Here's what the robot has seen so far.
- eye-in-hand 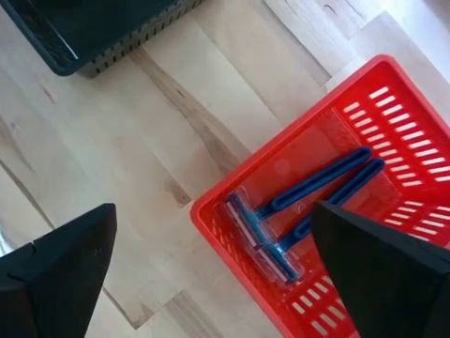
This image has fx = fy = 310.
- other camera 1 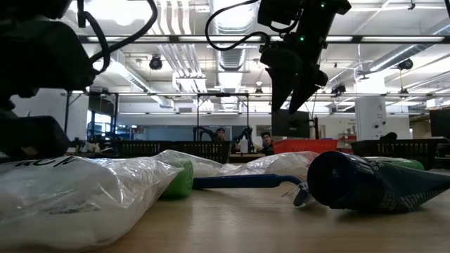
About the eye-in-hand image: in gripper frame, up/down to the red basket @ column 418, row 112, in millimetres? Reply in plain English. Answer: In the tool frame, the up-or-down offset from the tool line to the red basket @ column 418, row 112 is 23 millimeters up.
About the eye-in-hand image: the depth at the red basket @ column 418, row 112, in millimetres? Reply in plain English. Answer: The distance between the lens and the red basket @ column 418, row 112 is 182 millimeters.
